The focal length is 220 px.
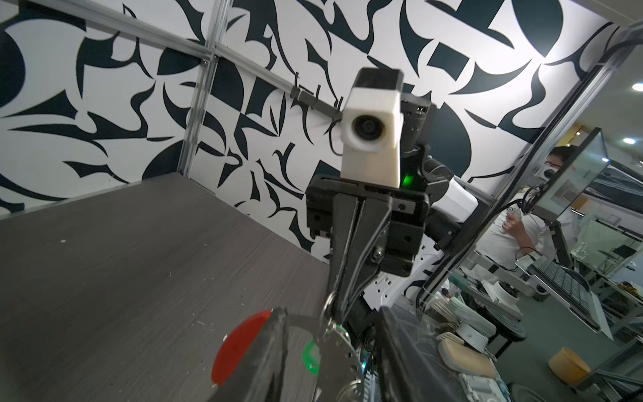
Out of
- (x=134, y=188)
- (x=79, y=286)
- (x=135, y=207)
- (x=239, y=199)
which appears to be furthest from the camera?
(x=239, y=199)

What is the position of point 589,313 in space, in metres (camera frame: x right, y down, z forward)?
(0.566, 0.249, 0.489)

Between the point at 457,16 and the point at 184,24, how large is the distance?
0.77m

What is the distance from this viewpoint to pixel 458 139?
68.1cm

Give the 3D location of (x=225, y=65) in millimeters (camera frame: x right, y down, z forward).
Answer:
(-359, -407, 769)

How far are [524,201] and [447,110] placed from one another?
0.30 meters

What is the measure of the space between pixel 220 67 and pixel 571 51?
1.02m

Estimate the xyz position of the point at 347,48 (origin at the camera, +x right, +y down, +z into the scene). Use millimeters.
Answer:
(53, -405, 678)

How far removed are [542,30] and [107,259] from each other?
3.784 feet

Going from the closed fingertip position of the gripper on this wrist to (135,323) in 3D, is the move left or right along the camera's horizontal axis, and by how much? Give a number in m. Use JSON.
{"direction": "left", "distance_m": 0.356}

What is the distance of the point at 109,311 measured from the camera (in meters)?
0.41

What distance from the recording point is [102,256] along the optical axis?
0.48 metres

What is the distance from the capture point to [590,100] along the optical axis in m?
0.57

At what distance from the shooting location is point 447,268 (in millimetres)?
759

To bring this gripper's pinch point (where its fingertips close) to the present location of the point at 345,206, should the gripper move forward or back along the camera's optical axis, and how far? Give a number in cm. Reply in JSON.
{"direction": "forward", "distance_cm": 7.4}

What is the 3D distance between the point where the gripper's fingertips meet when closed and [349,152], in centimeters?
11.3

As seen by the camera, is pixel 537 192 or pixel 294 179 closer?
pixel 537 192

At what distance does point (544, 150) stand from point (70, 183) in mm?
1245

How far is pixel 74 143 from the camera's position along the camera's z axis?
539 millimetres

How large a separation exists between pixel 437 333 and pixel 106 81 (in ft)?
3.81

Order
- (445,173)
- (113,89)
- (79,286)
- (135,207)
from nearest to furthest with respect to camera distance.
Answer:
(445,173) < (79,286) < (113,89) < (135,207)

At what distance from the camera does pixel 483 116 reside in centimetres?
65.2

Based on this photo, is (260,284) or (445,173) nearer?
(445,173)

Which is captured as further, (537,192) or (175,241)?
(175,241)

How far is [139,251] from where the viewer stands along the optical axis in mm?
528

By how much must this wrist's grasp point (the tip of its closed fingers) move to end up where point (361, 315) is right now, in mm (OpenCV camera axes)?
(71, 201, 399)

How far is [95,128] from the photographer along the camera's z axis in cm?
56.2
